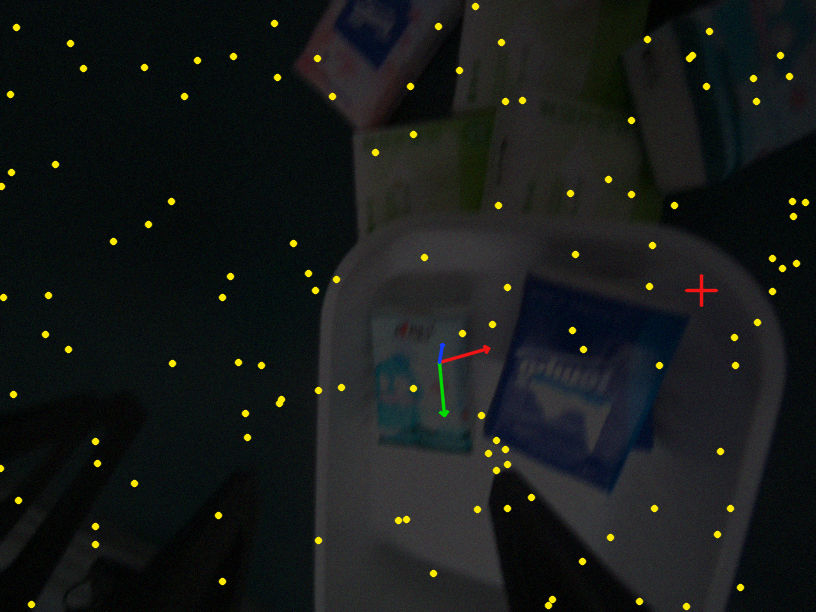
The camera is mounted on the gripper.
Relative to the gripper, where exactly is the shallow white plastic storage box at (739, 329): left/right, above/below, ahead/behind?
right: 5in, then up: 1in, then forward: 2in
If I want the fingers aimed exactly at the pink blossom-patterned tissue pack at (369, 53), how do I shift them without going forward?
left: 0in, then up: 4in
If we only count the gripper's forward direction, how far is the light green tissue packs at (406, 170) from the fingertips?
5in
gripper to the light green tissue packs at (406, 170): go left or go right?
right
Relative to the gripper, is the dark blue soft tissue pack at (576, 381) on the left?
no
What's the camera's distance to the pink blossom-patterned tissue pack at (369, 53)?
7in
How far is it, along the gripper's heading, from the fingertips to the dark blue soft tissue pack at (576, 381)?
2in
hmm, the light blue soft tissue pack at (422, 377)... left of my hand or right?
right
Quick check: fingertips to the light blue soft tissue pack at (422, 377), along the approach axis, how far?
3in
